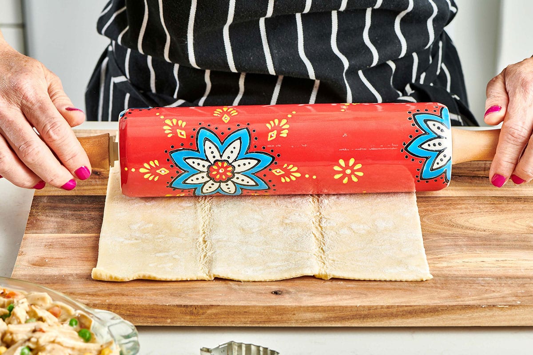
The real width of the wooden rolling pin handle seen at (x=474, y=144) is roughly 2.4 cm.
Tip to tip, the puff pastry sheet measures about 23.6 cm.
